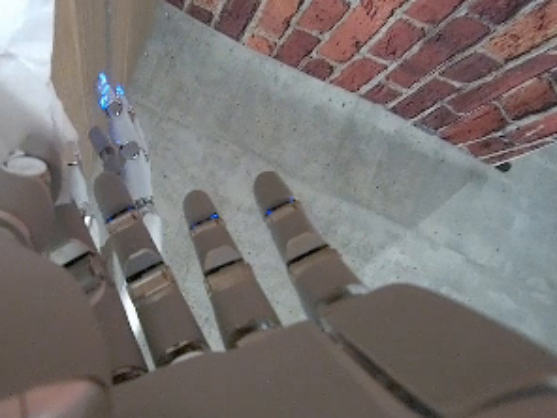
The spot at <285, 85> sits 106 cm from the camera.
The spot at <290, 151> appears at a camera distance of 104 cm.
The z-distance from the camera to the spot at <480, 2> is 79 cm.
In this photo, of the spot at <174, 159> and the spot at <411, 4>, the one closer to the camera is the spot at <411, 4>.
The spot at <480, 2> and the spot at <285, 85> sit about 39 cm from each other.
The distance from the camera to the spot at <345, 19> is 86 cm.
